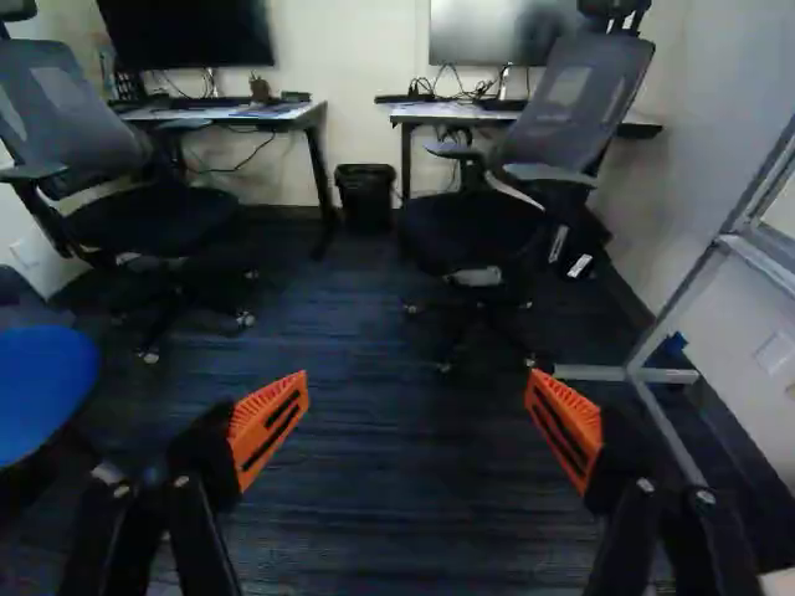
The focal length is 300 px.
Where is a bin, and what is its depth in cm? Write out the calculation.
Location: (364, 196)
Endpoints: (340, 199), (391, 199)
Size in the image = 391 − 340 = 51 px
Physical size ≈ 33.9 cm
Depth = focal length × physical size / size in the image = 300 × 33.9 / 51 = 199.4 cm
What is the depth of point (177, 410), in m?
1.07
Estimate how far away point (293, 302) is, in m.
1.53
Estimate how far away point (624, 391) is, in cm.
114.0
